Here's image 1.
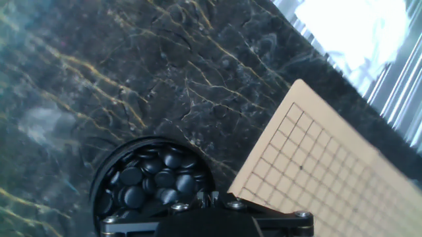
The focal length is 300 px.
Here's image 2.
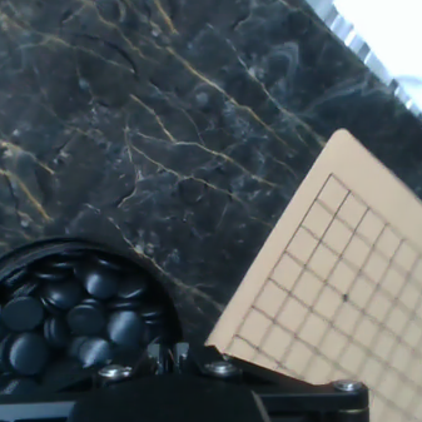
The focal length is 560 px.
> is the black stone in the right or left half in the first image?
Left.
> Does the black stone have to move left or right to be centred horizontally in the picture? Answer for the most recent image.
Right.
